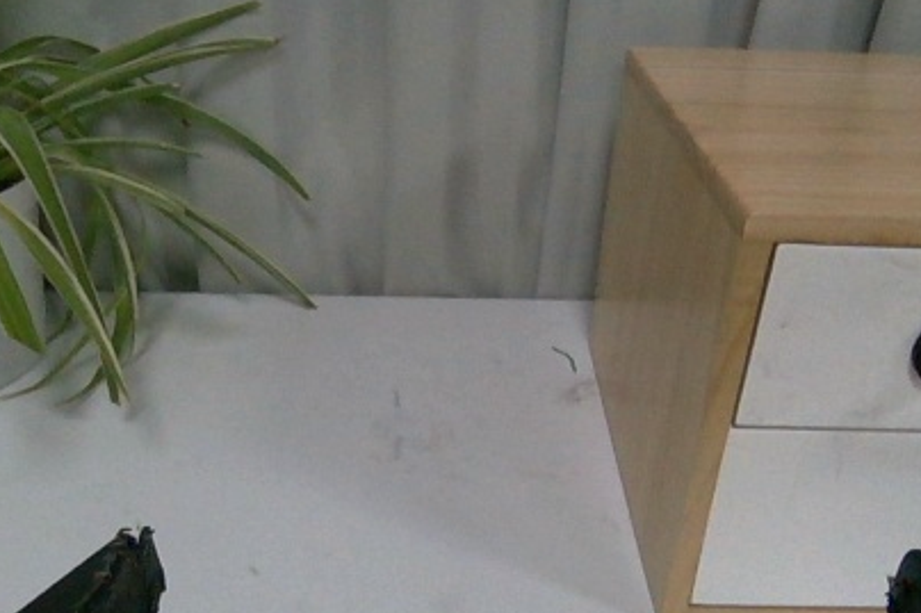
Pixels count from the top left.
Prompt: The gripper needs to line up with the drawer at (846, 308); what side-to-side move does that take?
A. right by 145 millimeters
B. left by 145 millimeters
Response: A. right by 145 millimeters

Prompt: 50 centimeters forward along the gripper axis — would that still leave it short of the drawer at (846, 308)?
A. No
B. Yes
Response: A. No

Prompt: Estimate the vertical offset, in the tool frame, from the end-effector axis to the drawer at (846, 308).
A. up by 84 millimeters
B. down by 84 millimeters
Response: B. down by 84 millimeters

